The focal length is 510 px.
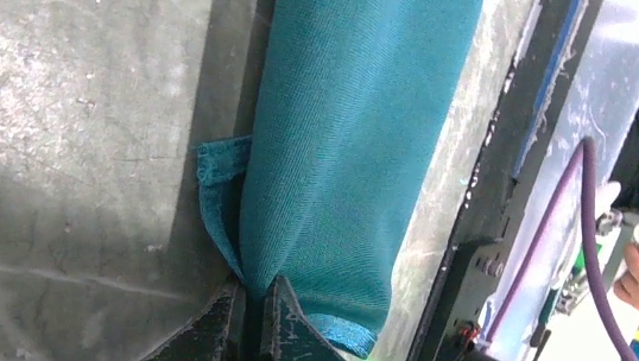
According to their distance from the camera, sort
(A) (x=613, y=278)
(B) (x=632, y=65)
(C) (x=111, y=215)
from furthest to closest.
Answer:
1. (A) (x=613, y=278)
2. (B) (x=632, y=65)
3. (C) (x=111, y=215)

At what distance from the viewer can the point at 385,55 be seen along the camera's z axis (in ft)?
0.518

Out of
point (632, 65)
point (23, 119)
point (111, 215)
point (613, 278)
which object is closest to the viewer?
point (23, 119)

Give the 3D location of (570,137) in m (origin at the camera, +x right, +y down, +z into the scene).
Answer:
(0.203, -0.034, 0.435)

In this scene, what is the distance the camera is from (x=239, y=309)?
0.113 meters

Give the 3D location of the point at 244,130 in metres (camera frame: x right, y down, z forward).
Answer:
(-0.020, -0.013, 0.133)

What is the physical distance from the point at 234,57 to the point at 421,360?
0.250m

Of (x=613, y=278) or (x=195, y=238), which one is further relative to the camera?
(x=613, y=278)

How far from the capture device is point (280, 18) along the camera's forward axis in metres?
0.125

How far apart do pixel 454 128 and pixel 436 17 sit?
0.263 feet

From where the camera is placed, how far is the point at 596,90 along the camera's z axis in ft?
1.511

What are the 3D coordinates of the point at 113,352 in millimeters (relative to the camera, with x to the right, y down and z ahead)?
(-50, 42, 119)

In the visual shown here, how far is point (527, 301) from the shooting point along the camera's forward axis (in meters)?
0.515

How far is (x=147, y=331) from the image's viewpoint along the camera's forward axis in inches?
4.97

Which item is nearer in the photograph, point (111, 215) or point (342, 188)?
point (111, 215)

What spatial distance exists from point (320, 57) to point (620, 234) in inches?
30.29

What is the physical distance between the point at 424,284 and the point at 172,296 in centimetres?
18.2

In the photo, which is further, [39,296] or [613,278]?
[613,278]

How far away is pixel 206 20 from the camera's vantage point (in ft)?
0.372

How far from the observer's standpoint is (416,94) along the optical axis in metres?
0.176

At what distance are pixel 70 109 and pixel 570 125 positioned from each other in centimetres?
40.6

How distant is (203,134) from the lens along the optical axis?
123 millimetres

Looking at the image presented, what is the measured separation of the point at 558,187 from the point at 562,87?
122 millimetres
